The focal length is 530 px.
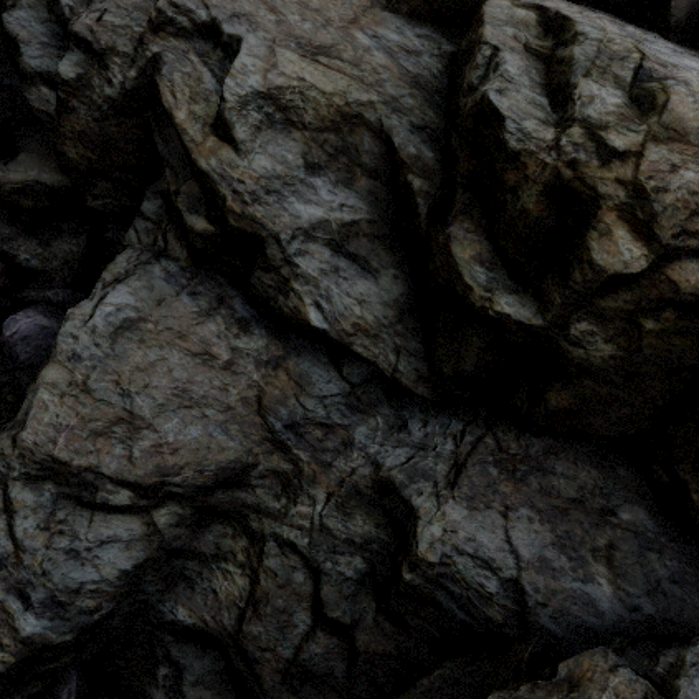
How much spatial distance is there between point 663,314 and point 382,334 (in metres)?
2.44

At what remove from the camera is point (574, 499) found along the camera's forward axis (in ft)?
15.4

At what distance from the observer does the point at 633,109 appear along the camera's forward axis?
143 inches

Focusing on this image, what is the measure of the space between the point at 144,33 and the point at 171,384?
3.90 metres

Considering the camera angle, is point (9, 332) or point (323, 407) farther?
point (9, 332)

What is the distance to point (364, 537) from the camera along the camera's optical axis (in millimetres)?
4817

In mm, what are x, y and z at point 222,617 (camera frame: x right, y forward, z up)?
(-1047, 4843, -2231)

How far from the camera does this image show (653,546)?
4582mm

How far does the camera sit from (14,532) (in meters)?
4.77

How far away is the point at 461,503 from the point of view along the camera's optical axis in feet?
14.9

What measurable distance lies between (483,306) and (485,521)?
1824mm

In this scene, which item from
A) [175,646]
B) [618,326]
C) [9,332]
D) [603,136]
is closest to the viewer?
[603,136]

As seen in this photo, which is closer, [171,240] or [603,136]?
[603,136]

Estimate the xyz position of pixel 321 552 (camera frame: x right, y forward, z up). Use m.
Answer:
(-0.22, 4.82, -1.73)

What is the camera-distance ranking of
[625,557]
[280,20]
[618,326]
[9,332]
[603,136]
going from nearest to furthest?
[603,136] → [618,326] → [625,557] → [280,20] → [9,332]

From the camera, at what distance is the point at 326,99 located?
5.27 metres

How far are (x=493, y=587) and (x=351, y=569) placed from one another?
47.3 inches

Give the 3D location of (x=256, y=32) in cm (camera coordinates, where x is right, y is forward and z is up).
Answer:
(-98, 541, 337)

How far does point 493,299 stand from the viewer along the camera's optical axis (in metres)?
4.14

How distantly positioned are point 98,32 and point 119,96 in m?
0.72

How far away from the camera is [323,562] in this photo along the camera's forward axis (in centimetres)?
480

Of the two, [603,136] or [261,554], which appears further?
[261,554]

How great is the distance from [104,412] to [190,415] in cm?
71
